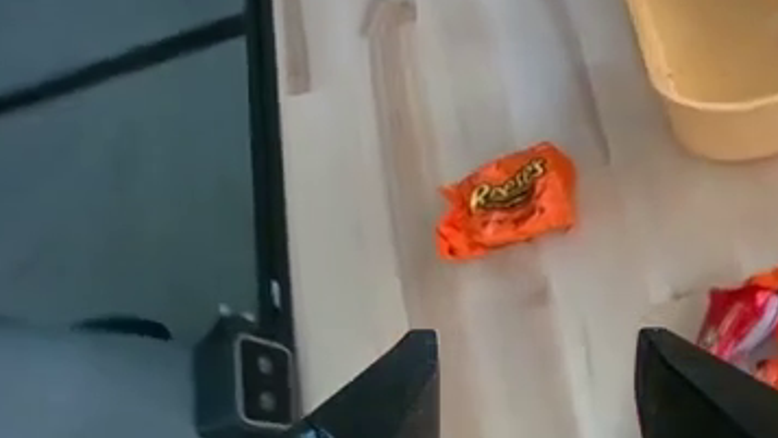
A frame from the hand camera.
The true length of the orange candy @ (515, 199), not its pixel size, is 7.1 centimetres.
